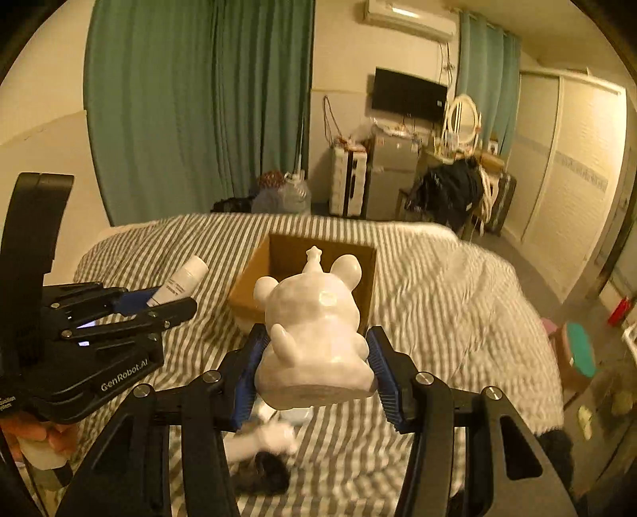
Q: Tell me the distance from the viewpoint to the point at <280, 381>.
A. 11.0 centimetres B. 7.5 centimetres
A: B
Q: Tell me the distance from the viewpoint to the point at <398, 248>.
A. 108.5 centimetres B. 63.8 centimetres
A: B
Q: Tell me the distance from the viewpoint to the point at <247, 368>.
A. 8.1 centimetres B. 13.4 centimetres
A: A
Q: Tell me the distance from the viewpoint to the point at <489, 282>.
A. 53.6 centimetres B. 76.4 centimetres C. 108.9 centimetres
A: A
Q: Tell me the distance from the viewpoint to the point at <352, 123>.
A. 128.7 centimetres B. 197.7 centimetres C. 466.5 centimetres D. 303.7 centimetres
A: B
